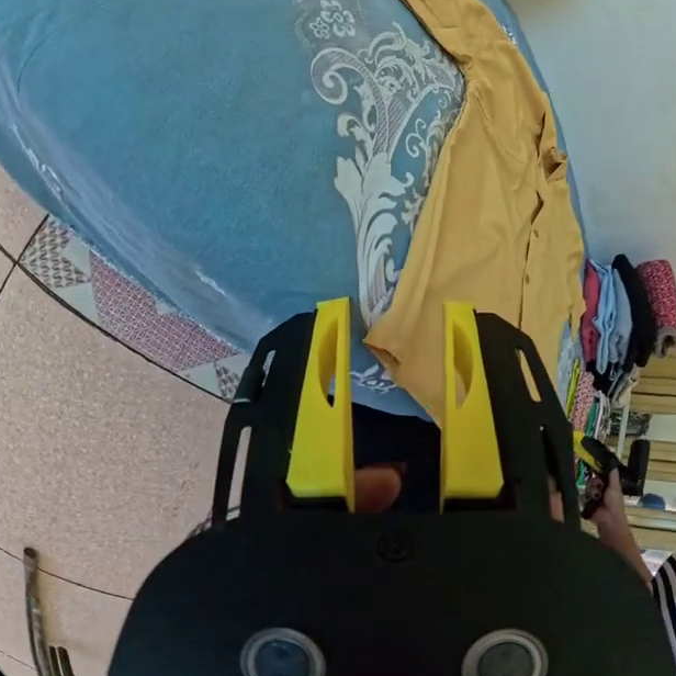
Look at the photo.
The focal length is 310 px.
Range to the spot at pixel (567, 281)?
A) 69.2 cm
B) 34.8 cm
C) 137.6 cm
A) 69.2 cm

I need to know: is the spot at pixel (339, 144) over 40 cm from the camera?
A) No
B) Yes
A) No

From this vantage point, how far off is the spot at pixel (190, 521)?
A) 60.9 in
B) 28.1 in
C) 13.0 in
B) 28.1 in

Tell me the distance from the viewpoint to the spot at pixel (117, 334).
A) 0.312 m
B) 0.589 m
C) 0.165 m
B) 0.589 m

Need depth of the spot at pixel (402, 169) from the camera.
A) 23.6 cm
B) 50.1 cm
A) 23.6 cm

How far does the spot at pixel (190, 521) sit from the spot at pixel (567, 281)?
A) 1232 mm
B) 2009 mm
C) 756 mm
A) 1232 mm

